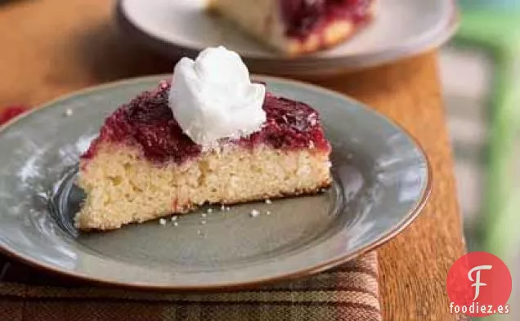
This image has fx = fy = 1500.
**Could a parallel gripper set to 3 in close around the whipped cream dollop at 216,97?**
Yes

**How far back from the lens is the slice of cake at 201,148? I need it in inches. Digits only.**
26.2

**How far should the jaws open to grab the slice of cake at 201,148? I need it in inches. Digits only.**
2.5

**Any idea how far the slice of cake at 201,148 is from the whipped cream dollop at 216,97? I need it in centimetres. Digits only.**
2.4

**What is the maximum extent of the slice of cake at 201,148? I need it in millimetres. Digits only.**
108

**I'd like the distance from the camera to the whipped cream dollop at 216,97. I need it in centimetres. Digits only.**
65.7

